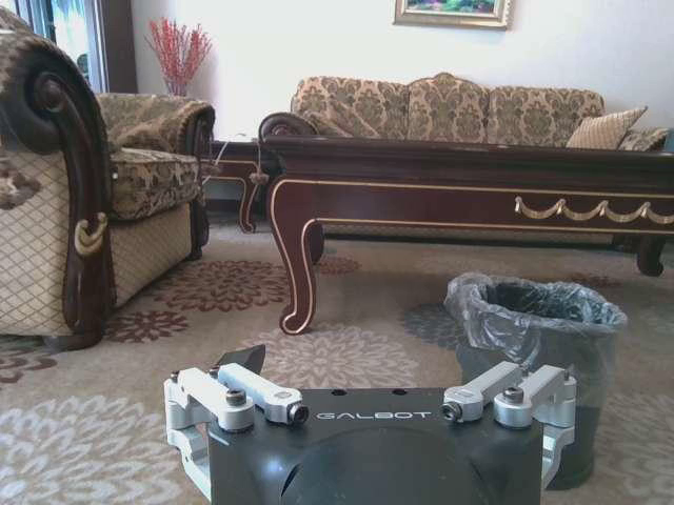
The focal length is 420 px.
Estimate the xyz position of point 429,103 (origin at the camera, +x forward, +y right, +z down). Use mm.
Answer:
(2687, 581, -998)

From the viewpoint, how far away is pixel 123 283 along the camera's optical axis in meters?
1.13

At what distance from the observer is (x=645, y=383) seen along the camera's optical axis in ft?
3.04

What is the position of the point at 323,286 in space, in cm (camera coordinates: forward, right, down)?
(149.5, -5.6, 10.6)

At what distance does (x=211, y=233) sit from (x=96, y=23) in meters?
1.45

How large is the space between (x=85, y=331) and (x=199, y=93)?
7.779 feet

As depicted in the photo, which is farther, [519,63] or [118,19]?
[519,63]

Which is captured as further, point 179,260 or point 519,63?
point 519,63

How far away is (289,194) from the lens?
3.296 ft

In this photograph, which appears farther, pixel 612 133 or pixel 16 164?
pixel 612 133

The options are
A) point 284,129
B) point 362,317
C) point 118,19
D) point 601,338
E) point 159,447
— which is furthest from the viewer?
point 118,19

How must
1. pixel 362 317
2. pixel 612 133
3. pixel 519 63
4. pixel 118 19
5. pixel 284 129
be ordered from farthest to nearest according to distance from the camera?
pixel 519 63 > pixel 118 19 > pixel 612 133 > pixel 284 129 > pixel 362 317

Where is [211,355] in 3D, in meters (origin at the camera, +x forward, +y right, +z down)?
(0.972, -0.302, 0.230)

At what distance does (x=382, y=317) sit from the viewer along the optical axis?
1242 mm

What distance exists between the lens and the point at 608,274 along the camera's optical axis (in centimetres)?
182.9

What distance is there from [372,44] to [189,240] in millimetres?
2031

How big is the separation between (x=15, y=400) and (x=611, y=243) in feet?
8.62

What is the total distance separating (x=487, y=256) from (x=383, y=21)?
1833 millimetres

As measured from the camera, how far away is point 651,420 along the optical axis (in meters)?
0.79

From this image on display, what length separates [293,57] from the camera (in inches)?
112.93

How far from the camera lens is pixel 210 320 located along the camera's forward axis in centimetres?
117.2

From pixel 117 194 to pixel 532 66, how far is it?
291.6 cm

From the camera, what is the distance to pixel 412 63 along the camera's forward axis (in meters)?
2.89
